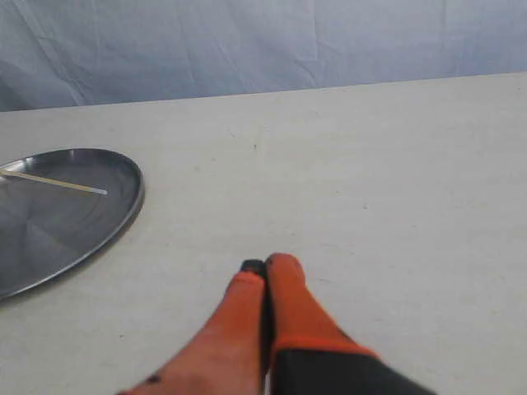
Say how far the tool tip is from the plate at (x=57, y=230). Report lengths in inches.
15.1 in.
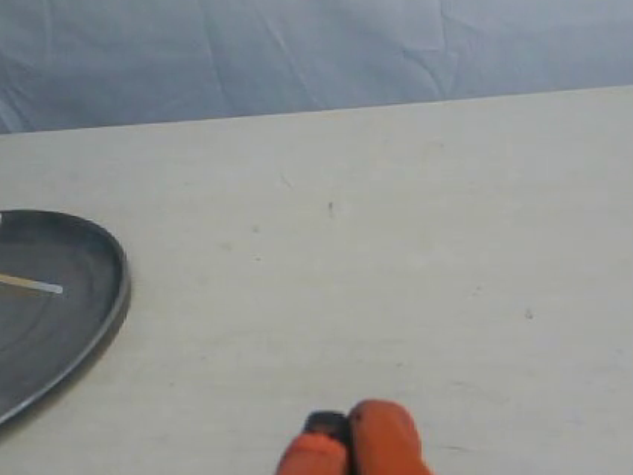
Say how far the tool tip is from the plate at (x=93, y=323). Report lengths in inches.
13.8 in.
